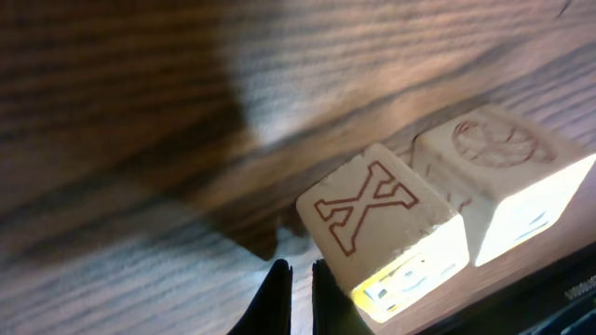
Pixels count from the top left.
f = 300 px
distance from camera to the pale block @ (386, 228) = 0.07 metres.
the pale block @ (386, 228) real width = 0.03 metres.
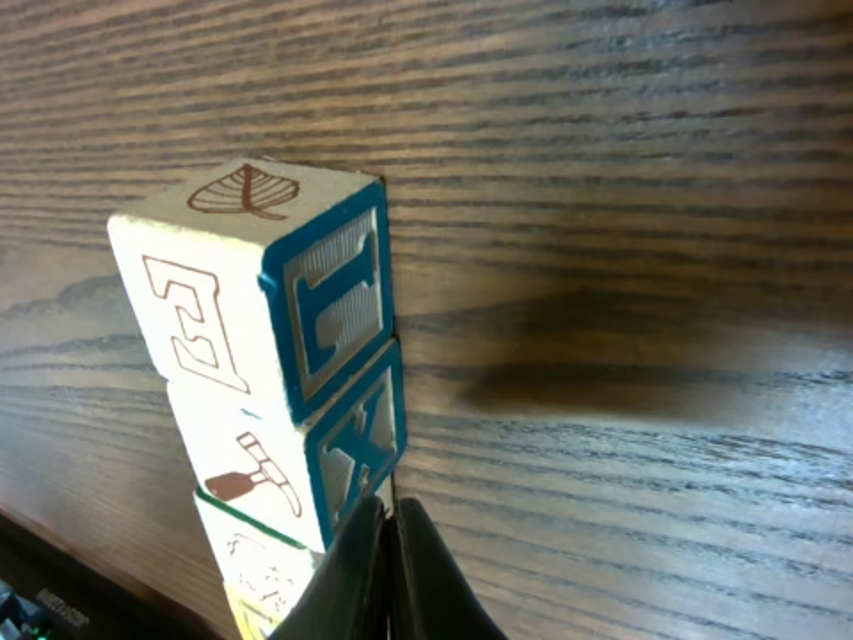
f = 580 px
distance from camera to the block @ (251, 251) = 0.07 metres.
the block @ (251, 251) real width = 0.04 metres.
